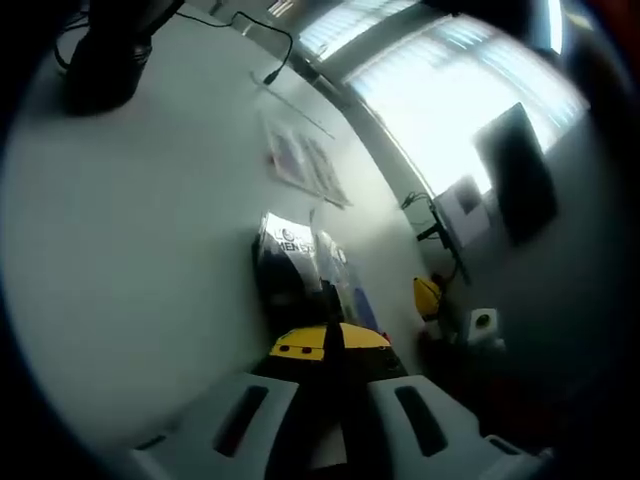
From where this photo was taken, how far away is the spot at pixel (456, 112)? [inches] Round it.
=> 46 in
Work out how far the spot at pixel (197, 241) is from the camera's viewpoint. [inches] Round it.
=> 5 in
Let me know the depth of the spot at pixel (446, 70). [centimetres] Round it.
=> 121 cm
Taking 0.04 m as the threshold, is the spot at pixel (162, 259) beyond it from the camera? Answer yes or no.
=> yes
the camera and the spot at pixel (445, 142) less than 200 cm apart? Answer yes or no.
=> yes
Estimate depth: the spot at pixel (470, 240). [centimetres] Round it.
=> 89 cm
